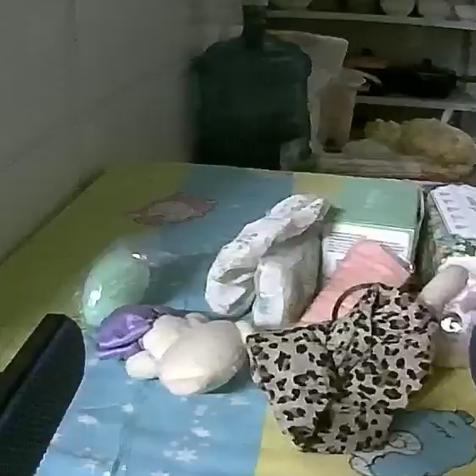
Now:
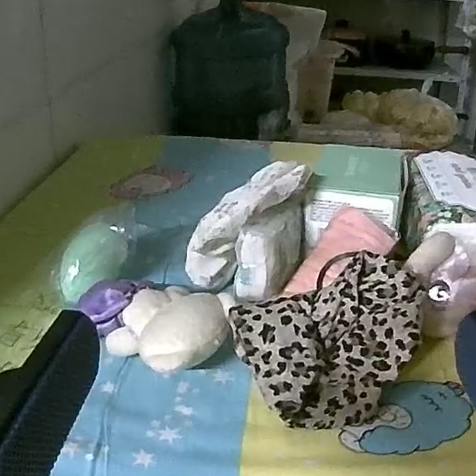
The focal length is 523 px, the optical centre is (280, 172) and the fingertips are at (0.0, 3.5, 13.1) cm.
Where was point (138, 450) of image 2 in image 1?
[156, 469]
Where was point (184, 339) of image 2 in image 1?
[203, 364]
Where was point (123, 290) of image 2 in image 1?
[144, 315]
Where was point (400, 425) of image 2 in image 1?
[410, 451]
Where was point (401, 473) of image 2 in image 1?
out of view
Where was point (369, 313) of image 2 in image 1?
[382, 343]
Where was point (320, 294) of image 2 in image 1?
[335, 324]
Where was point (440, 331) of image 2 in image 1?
[451, 362]
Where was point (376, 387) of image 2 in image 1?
[387, 414]
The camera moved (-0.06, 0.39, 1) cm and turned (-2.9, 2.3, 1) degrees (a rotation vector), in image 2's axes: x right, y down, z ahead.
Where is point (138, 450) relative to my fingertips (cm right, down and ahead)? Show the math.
Same point in image 1: (156, 469)
Lens distortion: too large to triangulate
Estimated depth ≈ 22.3 cm
Right of the camera ≈ -6.9 cm
Down from the camera ≈ 13.6 cm
Offset = (right, down, depth) - fingertips = (-6.9, 13.6, 22.3) - (0.0, 3.5, 13.1) = (-6.9, 10.1, 9.2) cm
Between the fingers? no
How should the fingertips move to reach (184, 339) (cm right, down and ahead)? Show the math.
Same point in image 1: (203, 364)
Lens distortion: too large to triangulate
Estimated depth ≈ 25.8 cm
Right of the camera ≈ -4.9 cm
Down from the camera ≈ 8.6 cm
Offset = (right, down, depth) - fingertips = (-4.9, 8.6, 25.8) - (0.0, 3.5, 13.1) = (-4.9, 5.1, 12.7) cm
Between the fingers? no
